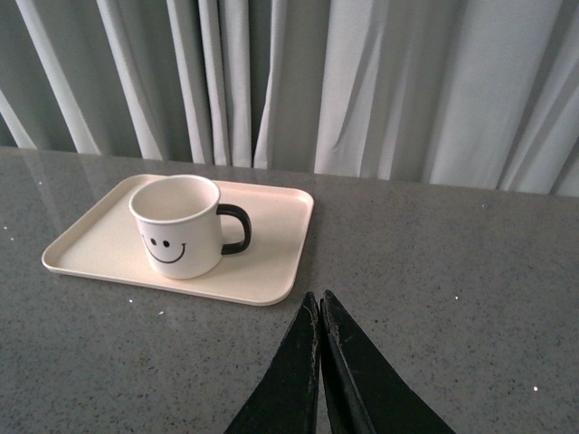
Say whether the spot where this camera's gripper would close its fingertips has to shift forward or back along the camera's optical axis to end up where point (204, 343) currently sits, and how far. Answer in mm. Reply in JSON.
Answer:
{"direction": "forward", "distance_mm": 241}

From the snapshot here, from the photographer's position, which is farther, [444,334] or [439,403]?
[444,334]

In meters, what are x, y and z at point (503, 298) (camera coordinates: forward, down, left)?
(0.386, 0.084, -0.230)

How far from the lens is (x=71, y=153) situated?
0.685 meters

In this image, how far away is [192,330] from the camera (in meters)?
0.353

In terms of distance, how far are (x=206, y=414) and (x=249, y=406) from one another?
265 mm

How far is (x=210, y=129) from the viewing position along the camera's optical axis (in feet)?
2.005

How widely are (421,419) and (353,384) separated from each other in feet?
0.042

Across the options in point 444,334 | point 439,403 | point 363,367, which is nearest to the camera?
point 363,367

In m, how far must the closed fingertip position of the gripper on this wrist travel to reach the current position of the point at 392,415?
0.043

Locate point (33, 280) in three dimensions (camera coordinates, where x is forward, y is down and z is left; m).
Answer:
(0.408, 0.068, 0.293)

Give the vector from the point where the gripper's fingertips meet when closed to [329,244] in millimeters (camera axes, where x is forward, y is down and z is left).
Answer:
(361, 7, -43)

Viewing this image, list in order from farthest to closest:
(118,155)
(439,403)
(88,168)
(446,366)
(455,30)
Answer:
(118,155) > (88,168) > (455,30) > (446,366) > (439,403)

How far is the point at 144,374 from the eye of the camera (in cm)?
31.4

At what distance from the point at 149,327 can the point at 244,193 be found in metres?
0.260

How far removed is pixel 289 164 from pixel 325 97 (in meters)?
0.139

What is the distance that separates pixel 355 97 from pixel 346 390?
489mm

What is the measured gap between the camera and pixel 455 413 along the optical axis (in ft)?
0.942

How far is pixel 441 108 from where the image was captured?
0.523 meters

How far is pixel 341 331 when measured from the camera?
8.0cm

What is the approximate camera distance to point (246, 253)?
0.445m

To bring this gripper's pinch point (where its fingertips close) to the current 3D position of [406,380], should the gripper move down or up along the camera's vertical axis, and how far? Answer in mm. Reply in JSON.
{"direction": "down", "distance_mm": 116}

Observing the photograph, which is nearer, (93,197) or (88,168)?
(93,197)

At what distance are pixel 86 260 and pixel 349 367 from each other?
1.457ft

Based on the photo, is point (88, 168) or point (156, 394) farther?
point (88, 168)

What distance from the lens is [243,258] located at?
0.437m

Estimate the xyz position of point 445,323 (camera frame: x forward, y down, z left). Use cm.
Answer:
(36.0, 10.3, -15.6)
